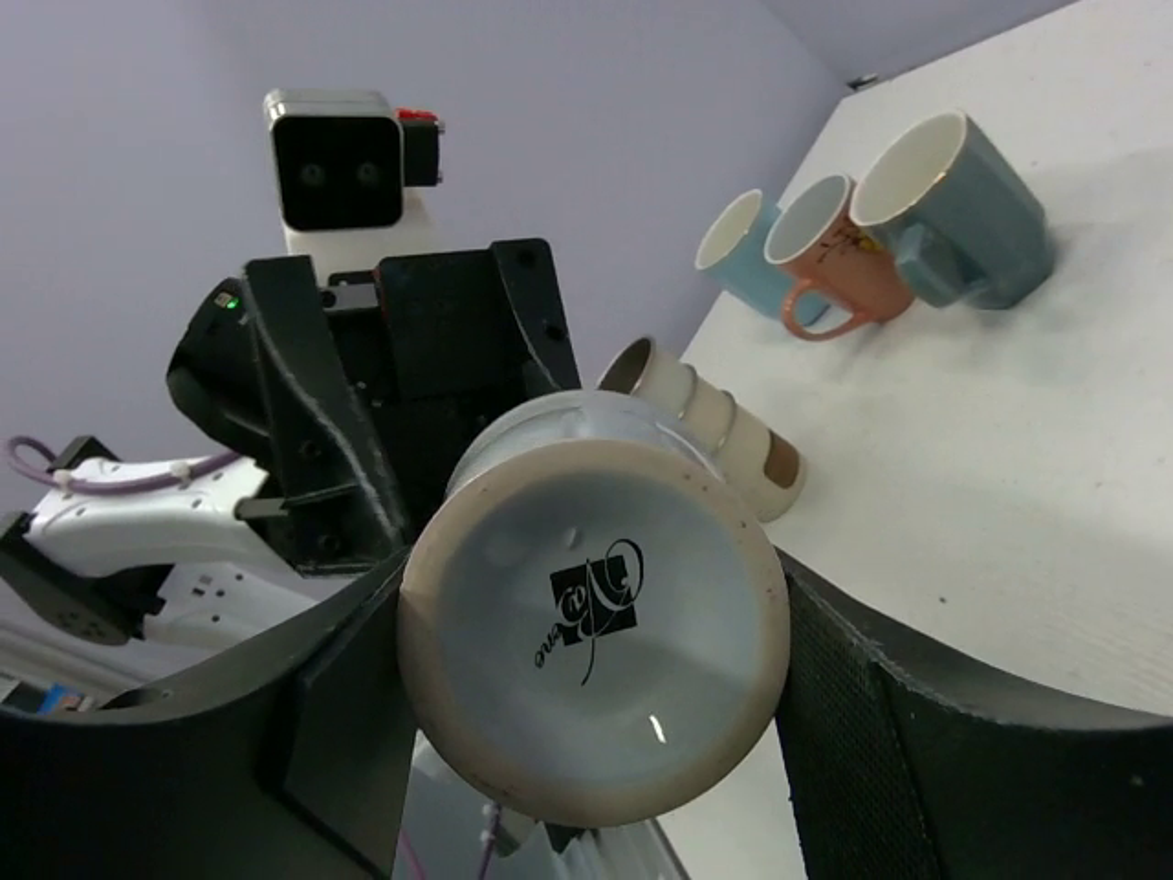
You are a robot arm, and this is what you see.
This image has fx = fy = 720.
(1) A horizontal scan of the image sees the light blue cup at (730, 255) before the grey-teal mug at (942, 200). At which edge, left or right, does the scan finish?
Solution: Right
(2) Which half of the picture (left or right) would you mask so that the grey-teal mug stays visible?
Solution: Left
